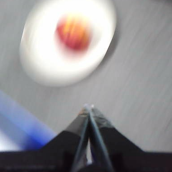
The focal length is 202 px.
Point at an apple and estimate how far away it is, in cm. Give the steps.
Position in the image: (73, 33)
Endpoints: (69, 49), (77, 18)
Apparent size = √((77 - 69)² + (49 - 18)²) = 32 px
True size ≈ 6.4 cm
Distance = focal length × true size / apparent size = 202 × 6.4 / 32 = 40.4 cm
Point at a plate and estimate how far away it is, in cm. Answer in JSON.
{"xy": [49, 61], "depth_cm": 45.2}
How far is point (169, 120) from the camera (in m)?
0.361
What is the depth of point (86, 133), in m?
0.109
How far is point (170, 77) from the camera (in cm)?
39.5
